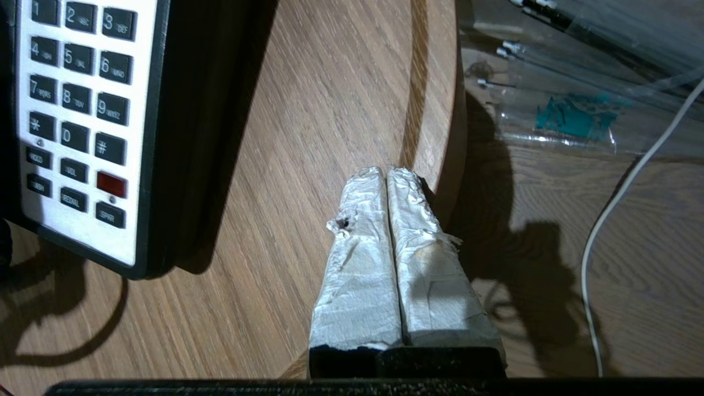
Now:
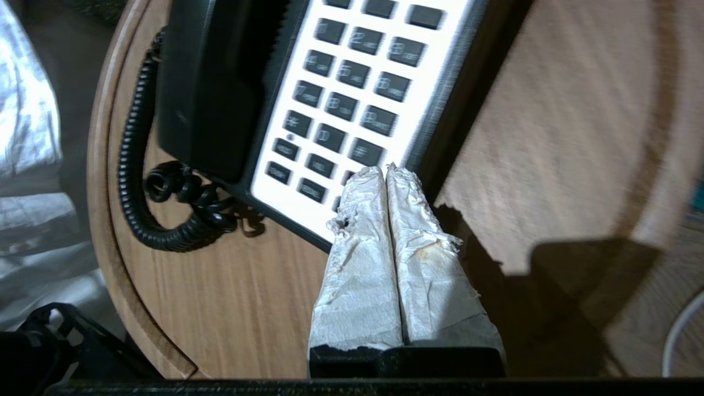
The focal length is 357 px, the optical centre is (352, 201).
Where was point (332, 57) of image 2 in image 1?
[53, 38]
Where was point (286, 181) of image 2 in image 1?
[48, 194]
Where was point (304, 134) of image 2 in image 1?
[51, 137]
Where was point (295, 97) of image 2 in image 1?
[31, 95]
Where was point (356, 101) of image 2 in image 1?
[90, 86]
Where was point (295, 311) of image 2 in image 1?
[121, 335]
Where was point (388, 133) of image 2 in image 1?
[124, 121]
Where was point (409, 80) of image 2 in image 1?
[132, 51]
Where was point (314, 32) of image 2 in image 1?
[29, 10]
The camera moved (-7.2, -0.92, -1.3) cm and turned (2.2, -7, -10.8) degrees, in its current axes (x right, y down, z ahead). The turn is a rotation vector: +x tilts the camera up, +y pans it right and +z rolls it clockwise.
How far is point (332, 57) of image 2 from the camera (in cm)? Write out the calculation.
Same point in image 1: (53, 38)
Lens distortion: small
Corrected for the turn = (53, 38) rotated by (-2.2, 7, 10.8) degrees = (155, 23)
Parallax in x = 155 - 332 = -177 px
Pixels from centre = 155 - 352 = -197 px
Depth = (focal length * move right - pixels from centre * move ahead) / parallax = (357 * (-7.2) - (-197) * (-1.3)) / (-177) = (-2570.4 - 256.1) / (-177) = -2826.5 / (-177) = 16.0 cm
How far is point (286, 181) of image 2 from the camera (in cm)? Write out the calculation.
Same point in image 1: (48, 194)
Lens distortion: small
Corrected for the turn = (48, 194) rotated by (-2.2, 7, 10.8) degrees = (122, 160)
Parallax in x = 122 - 286 = -164 px
Pixels from centre = 122 - 352 = -230 px
Depth = (focal length * move right - pixels from centre * move ahead) / parallax = (357 * (-7.2) - (-230) * (-1.3)) / (-164) = (-2570.4 - 299) / (-164) = -2869.4 / (-164) = 17.5 cm
